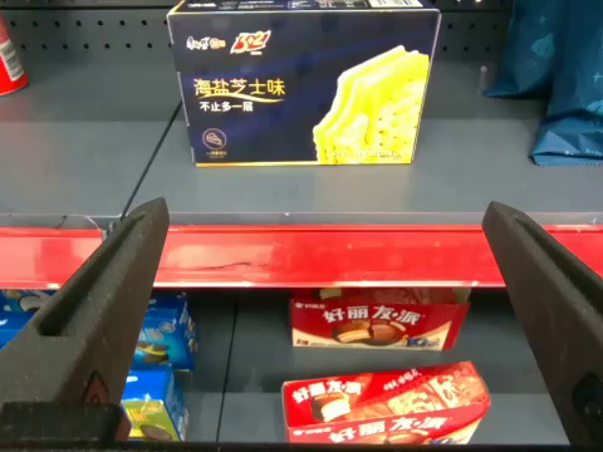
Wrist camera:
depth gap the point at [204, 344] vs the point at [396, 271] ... 391 mm
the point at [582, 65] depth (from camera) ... 285 mm
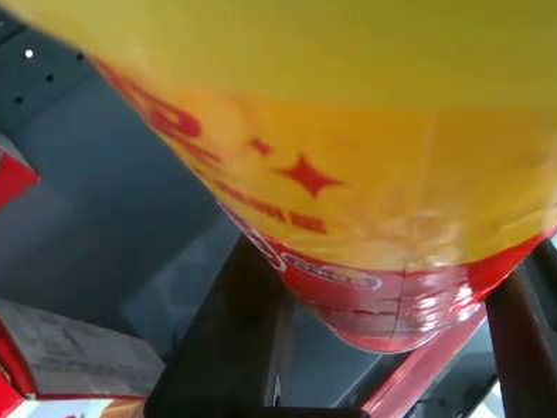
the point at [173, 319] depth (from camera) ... 266 mm
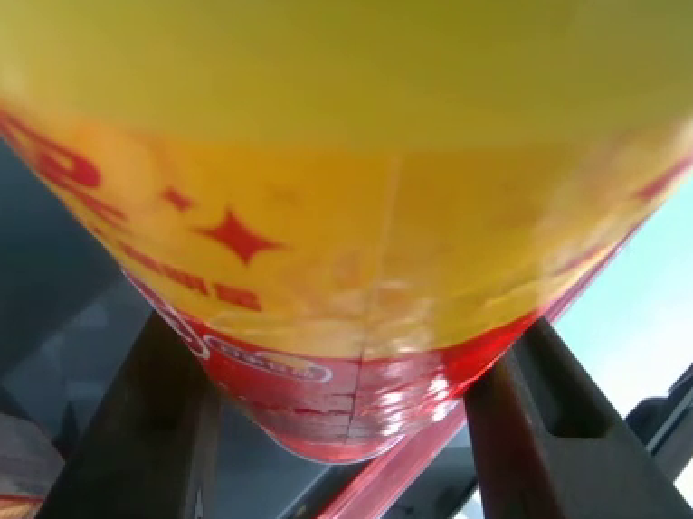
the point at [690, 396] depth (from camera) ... 378 mm
